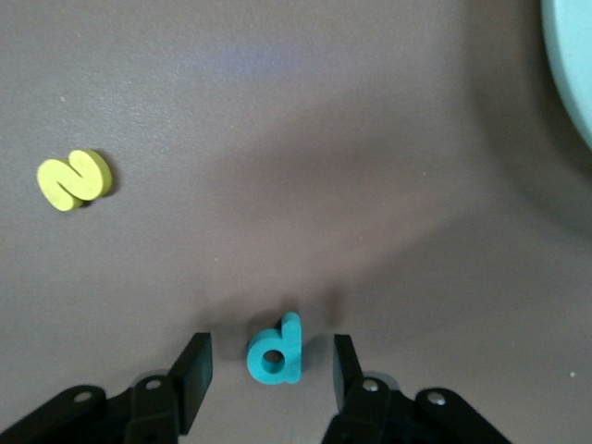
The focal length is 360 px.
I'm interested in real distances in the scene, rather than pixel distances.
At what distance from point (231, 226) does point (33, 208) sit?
0.271 feet

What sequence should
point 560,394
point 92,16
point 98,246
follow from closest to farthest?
point 92,16 → point 98,246 → point 560,394

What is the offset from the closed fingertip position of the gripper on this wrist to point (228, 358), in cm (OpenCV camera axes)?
(-2.2, 0.3, 0.2)

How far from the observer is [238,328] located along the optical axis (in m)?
0.162

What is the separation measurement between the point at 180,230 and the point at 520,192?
0.144 metres

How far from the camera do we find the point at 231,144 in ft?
0.470

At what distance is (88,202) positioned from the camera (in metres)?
0.147

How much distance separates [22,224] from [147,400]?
0.319ft

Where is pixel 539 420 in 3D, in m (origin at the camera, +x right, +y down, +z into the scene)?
(0.120, 0.098, 0.177)

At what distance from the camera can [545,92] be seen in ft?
0.457

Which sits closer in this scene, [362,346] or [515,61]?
[515,61]

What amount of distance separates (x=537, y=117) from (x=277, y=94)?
0.104 meters

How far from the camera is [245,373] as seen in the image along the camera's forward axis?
168mm

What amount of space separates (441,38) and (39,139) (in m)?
0.162

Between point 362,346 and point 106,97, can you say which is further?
point 362,346

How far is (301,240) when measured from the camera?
15.3 cm

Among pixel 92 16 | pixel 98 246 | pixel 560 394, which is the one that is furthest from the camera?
pixel 560 394

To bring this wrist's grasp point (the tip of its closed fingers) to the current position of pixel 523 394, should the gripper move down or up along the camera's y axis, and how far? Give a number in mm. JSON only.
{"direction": "down", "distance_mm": 24}

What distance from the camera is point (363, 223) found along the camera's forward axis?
152 mm

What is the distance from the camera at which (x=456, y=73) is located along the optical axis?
138 mm

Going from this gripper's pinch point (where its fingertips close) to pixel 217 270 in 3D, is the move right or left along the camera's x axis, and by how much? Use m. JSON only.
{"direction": "left", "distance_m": 0.024}

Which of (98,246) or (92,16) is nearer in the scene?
(92,16)

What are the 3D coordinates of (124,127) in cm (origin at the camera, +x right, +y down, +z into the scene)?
(-6.9, -3.8, 14.1)

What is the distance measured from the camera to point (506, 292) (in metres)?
0.160

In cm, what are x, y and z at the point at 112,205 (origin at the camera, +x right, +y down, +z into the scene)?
(-7.7, -0.7, 14.8)

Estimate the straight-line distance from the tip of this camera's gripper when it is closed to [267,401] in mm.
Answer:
28

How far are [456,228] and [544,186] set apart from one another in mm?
40
